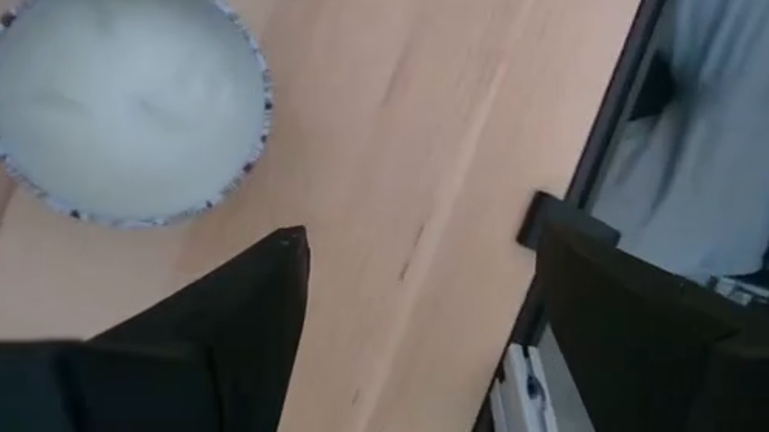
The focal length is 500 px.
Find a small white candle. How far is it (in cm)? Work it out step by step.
Position in the image: (122, 93)
Edges: (32, 187), (220, 0)
Size in the image = sqrt((220 - 32)^2 + (187 - 0)^2) = 265 px
Physical size ≈ 5.8 cm
Distance = focal length * physical size / size in the image = 500 * 5.8 / 265 = 10.9 cm
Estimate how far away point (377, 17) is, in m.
0.172
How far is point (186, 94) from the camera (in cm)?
12.3
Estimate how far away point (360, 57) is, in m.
0.172
